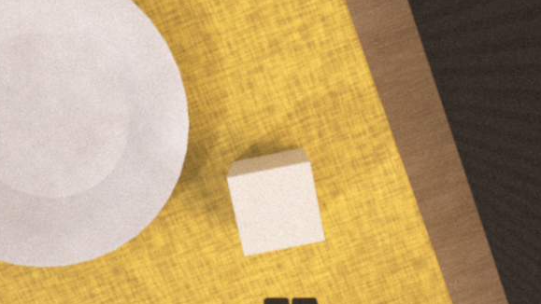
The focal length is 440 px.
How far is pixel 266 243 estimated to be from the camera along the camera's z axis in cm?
22.3

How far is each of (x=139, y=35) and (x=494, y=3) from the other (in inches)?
26.24

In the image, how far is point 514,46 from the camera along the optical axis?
69.9 cm

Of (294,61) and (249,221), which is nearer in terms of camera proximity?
(249,221)

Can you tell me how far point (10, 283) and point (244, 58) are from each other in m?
0.197

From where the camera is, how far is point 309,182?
0.218 m

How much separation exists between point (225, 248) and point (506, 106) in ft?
2.339

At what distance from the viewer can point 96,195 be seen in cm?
25.4

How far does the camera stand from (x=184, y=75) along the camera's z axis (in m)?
0.250

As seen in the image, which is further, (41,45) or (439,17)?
(439,17)

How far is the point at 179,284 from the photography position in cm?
27.1

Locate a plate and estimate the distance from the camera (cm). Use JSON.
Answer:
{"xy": [69, 121], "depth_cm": 24.9}

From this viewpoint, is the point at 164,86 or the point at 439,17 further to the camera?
the point at 439,17

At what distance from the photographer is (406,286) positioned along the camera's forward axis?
0.894 feet

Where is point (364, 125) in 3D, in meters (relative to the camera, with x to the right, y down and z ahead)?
(0.055, -0.015, 0.255)

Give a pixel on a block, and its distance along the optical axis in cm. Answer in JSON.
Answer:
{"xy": [275, 201], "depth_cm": 21.9}

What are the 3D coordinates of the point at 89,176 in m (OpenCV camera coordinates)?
(-0.105, 0.014, 0.255)

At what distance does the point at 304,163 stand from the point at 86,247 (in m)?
0.133

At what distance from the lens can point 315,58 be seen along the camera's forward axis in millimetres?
249
